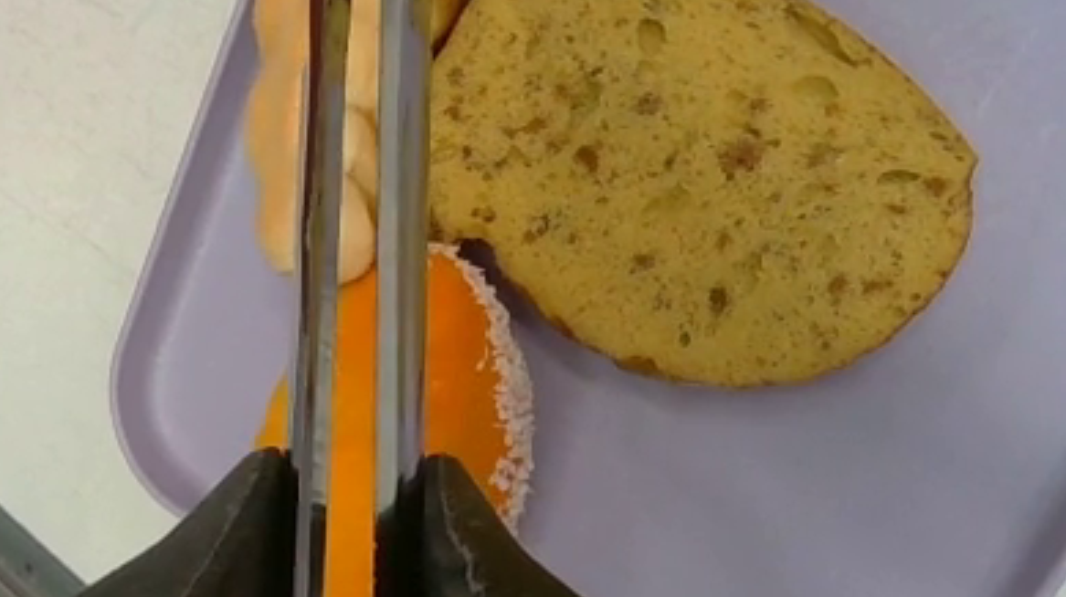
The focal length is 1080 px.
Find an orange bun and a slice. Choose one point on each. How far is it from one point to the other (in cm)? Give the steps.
Orange bun: pixel (480, 387), depth ≈ 21.8 cm
Slice: pixel (686, 157), depth ≈ 21.2 cm
Offset in the image plane ≈ 6.1 cm
Depth offset = 21.8 − 21.2 = 0.6 cm
Distance = √(offset in the image plane² + depth offset²) = √(6.1² + 0.6²) = 6.1 cm
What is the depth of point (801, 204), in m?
0.205
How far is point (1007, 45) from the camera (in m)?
0.206
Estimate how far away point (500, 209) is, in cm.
23.0
